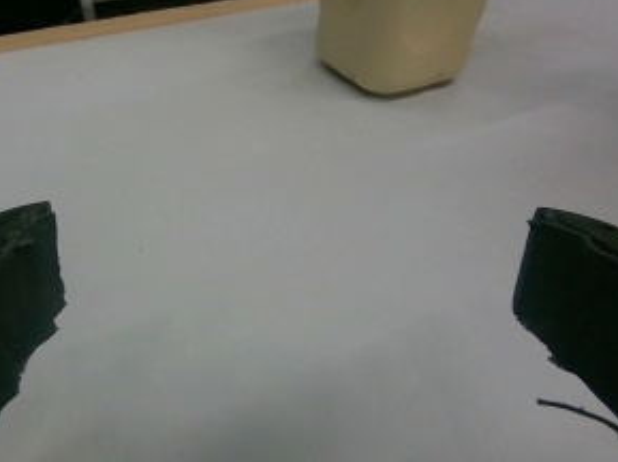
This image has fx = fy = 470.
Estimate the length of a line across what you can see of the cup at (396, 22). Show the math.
Physical size ≈ 9.7 cm
Edges: (319, 22), (477, 22)
Size in pixels = 477 - 319 = 158 px
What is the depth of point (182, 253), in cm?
19.8
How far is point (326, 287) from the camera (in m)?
0.184
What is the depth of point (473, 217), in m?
0.215
